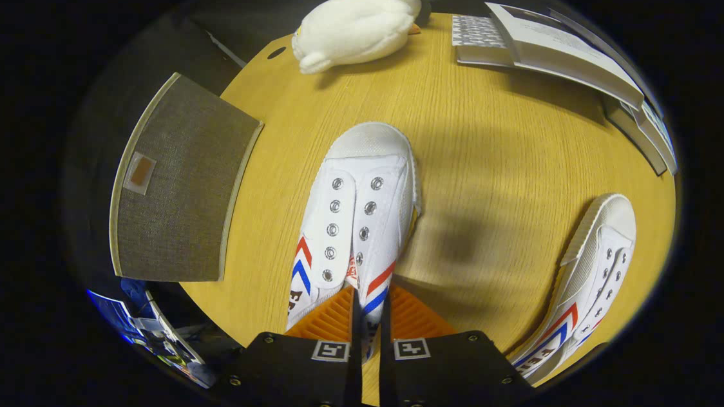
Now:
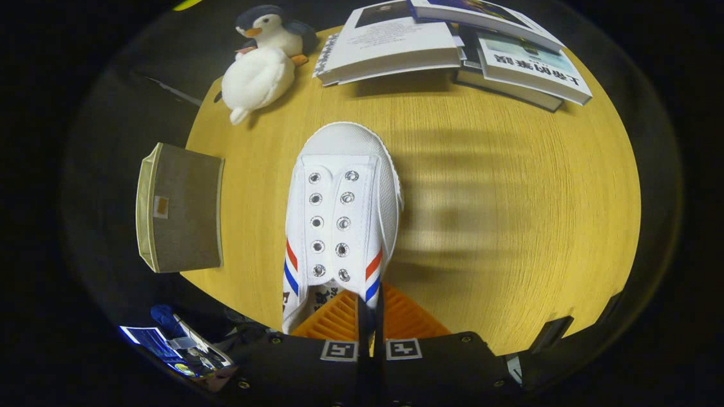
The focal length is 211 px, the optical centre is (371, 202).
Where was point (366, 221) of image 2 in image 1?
moved
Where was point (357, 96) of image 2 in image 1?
[510, 91]
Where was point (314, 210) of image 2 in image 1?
moved
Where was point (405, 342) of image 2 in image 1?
on the gripper
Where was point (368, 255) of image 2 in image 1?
moved
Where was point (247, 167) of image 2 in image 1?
[303, 142]
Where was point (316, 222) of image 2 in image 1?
moved
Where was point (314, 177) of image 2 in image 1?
moved
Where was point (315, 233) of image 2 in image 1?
moved
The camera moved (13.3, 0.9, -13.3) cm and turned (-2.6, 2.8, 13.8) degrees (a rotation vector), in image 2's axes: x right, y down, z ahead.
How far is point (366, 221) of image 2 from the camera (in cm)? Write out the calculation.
Same point in image 1: it moved, so can't triangulate
Depth by eye ≈ 12.2 cm
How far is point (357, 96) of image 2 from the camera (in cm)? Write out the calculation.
Same point in image 1: (510, 91)
Lens distortion: too large to triangulate
Depth by eye ≈ 30.3 cm
